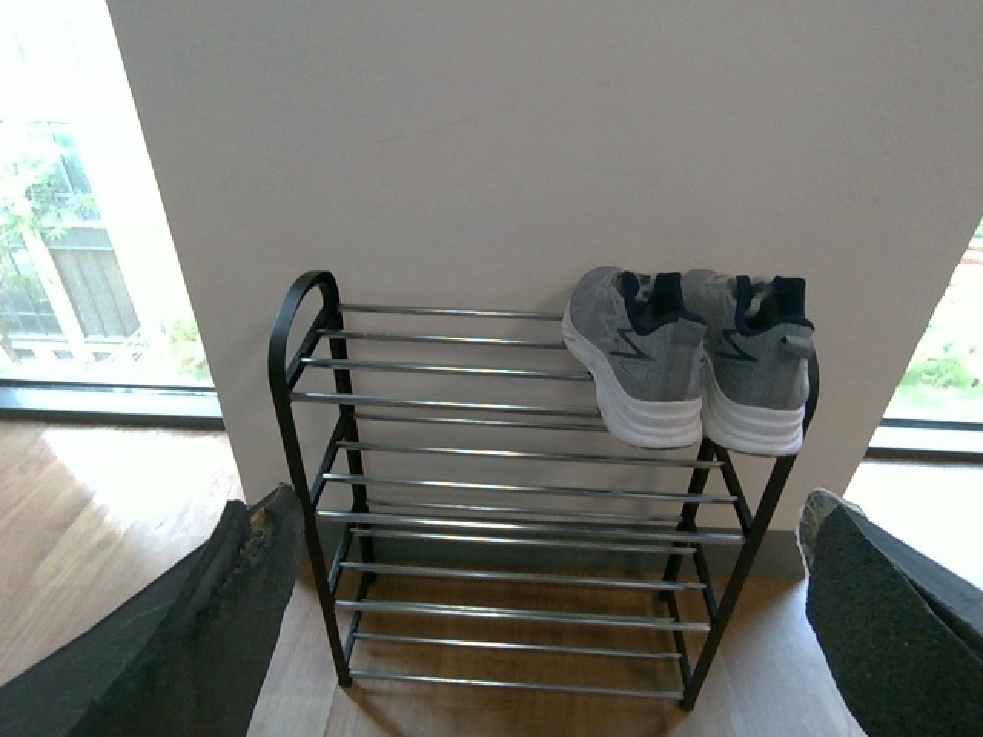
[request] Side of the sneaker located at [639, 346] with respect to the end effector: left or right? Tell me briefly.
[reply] Right.
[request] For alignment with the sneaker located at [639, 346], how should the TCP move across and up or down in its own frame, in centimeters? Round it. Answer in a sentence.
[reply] Go 11 cm right and 15 cm down.
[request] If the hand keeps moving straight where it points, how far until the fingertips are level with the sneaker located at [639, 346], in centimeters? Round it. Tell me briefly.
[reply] Looks like 35 cm.
